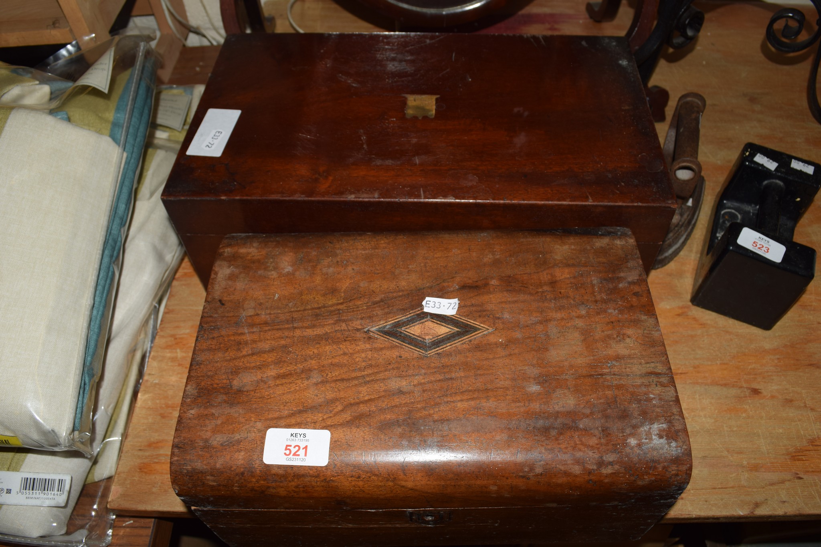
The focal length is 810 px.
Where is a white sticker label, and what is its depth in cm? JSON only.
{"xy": [296, 447], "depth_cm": 46.4}
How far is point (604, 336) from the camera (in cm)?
49.6
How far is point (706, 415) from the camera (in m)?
0.56
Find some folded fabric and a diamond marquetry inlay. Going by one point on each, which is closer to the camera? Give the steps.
Folded fabric: pixel (118, 221), depth: about 56.8 cm
Diamond marquetry inlay: pixel (428, 330), depth: about 49.9 cm
Compare the depths: 49.9 < 56.8
Answer: diamond marquetry inlay
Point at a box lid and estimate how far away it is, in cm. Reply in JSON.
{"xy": [433, 377], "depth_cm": 48.4}
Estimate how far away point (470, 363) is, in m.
0.49
